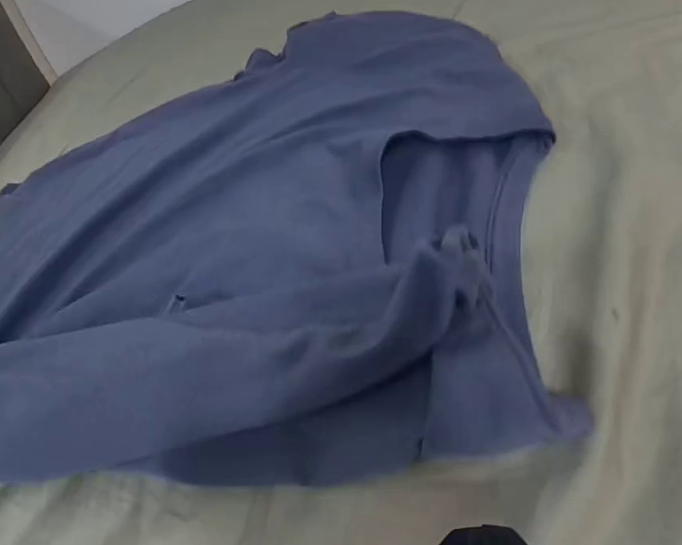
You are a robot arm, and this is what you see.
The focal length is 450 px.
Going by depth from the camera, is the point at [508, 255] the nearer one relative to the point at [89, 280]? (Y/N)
Y
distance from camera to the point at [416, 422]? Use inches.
Close to 6.4 in.
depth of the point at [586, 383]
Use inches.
That's 5.9 in.
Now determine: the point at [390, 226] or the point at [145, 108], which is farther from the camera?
The point at [145, 108] is farther.
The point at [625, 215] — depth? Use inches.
7.5 in from the camera.
